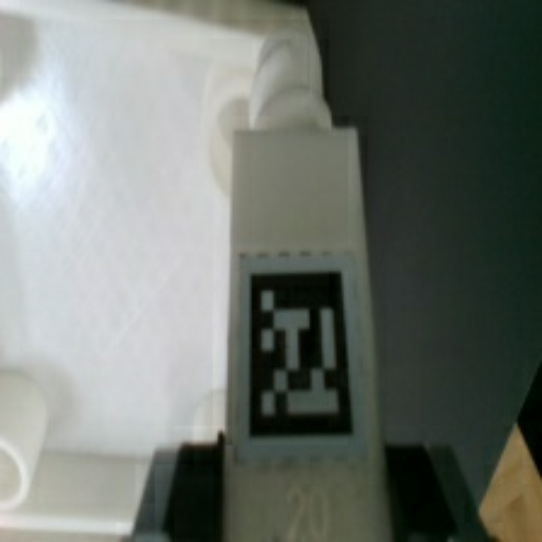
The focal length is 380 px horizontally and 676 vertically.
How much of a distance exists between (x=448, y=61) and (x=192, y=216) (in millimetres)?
127

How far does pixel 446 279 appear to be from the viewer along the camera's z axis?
0.706 ft

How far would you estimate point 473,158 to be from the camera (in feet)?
0.631

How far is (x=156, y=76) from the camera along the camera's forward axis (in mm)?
164

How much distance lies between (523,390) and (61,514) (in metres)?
0.284

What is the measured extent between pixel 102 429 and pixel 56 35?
0.129 meters

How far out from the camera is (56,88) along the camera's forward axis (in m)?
0.162

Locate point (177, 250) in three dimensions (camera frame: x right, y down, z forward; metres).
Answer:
(-0.049, -0.005, 0.192)

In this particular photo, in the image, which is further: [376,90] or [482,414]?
[482,414]

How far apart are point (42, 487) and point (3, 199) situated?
0.097 meters

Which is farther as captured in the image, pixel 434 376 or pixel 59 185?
pixel 434 376

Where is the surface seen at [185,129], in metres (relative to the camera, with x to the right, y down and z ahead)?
(-0.040, -0.035, 0.172)

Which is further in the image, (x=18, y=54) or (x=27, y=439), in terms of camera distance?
(x=27, y=439)

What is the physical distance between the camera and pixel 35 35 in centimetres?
15.4

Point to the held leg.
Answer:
(301,267)

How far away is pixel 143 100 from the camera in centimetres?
16.7

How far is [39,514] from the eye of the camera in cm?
21.0

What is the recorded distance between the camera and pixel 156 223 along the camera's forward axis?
0.611 feet

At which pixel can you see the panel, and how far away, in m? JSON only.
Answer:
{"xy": [122, 218], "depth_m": 0.184}
